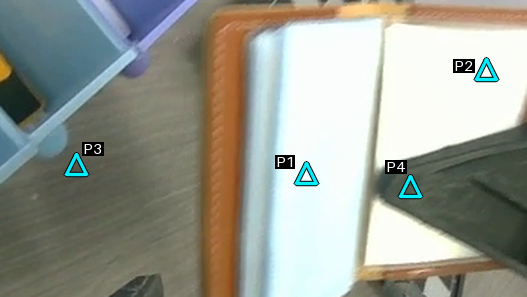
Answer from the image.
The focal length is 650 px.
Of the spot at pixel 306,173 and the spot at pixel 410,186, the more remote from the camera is the spot at pixel 410,186.
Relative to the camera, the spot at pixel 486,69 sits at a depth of 9 inches.
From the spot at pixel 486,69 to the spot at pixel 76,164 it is 8 inches.
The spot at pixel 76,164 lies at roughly 13 inches from the camera.
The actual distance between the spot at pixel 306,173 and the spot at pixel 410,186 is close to 2 inches.
